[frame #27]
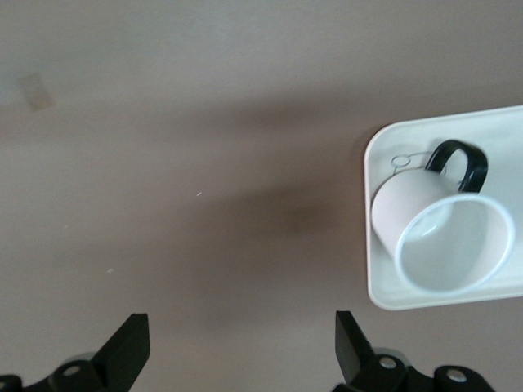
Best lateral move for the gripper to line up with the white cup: right.
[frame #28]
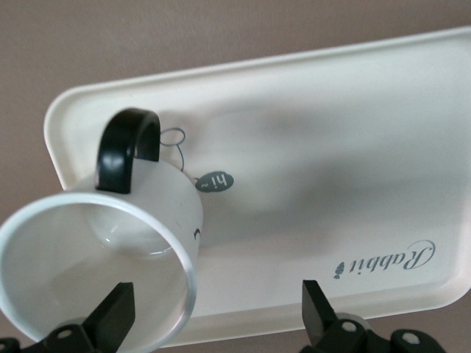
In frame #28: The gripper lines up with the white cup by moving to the left.
